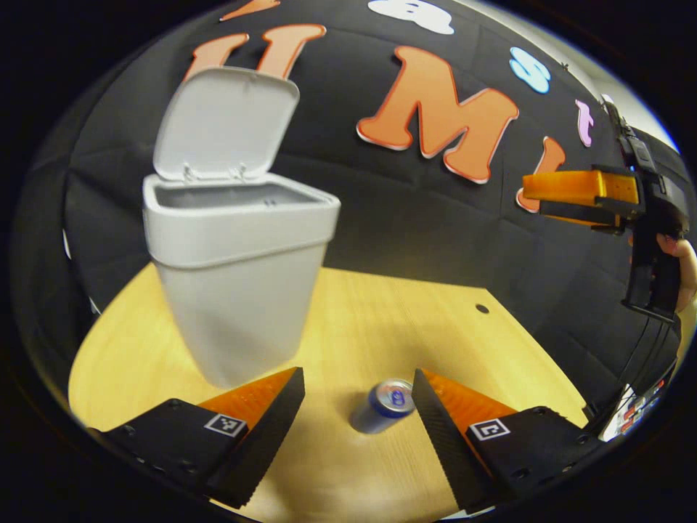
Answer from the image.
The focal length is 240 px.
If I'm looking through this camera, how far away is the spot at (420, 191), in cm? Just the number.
51.5
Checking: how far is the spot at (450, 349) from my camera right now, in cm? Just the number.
47.7
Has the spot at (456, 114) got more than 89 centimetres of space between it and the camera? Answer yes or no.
no
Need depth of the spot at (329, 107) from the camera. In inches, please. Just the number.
14.2
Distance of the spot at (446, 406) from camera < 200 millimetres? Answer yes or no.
yes
